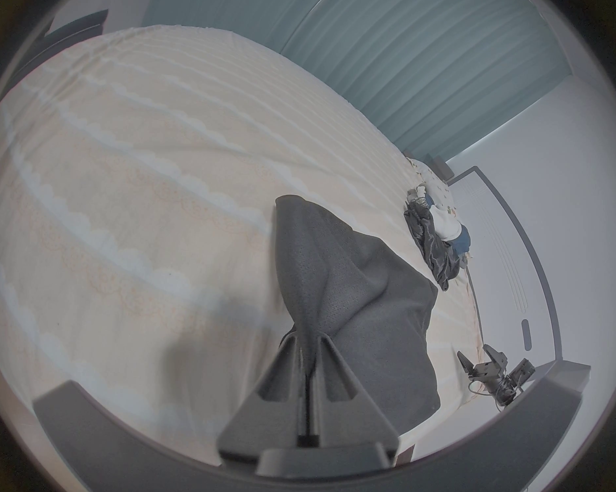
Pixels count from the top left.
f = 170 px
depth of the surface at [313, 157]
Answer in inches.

9.9 inches

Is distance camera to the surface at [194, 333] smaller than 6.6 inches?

Yes

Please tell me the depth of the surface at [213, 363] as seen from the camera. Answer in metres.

0.082 metres

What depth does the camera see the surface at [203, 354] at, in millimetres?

81 millimetres

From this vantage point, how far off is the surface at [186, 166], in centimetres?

12.3 centimetres

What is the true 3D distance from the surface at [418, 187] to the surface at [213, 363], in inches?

25.5 inches

